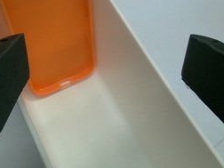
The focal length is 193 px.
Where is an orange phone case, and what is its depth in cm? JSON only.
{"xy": [48, 27], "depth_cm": 17.0}
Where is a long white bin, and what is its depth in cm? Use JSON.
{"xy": [136, 101], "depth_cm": 17.8}
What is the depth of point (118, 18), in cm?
15.6
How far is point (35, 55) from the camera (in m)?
0.18
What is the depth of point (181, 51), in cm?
27.2
